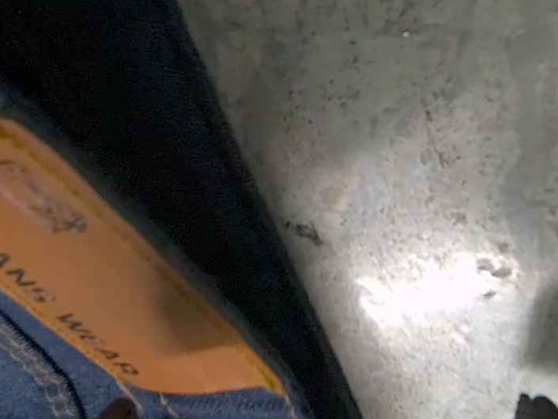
- Which is nearer to the camera, would you say: the spot at pixel column 259, row 305 or the spot at pixel column 55, row 403?
A. the spot at pixel column 259, row 305
B. the spot at pixel column 55, row 403
- A.
- Is the spot at pixel column 264, row 301 less than 0.16 metres out from the lens?
A. Yes
B. No
- A.
- So how far is the spot at pixel column 55, row 403 from the spot at pixel column 259, row 305?
A. 0.014 metres
B. 0.073 metres
C. 0.024 metres
D. 0.042 metres
- B.
- Quick one: depth of the spot at pixel column 529, row 176?
A. 0.045 metres
B. 0.063 metres
C. 0.089 metres
D. 0.032 metres
- C.
